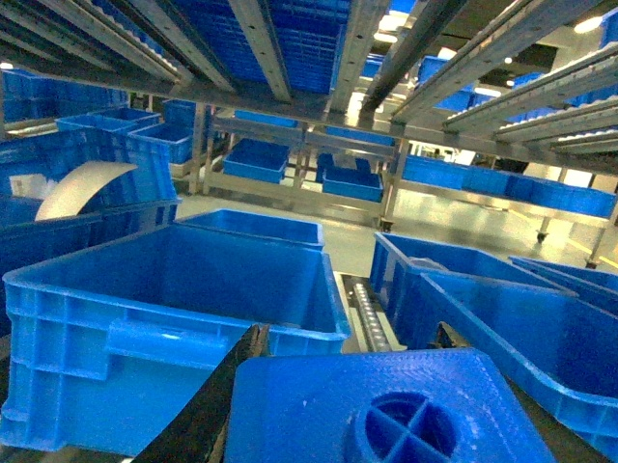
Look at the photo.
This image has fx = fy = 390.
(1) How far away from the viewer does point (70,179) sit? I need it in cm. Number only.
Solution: 71.9
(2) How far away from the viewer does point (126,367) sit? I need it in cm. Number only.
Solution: 34.9
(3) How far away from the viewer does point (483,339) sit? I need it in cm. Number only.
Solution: 45.9
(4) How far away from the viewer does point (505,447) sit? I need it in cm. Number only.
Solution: 5.8
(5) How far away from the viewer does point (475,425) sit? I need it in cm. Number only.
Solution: 6.1
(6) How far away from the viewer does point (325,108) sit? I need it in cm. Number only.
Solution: 103.6
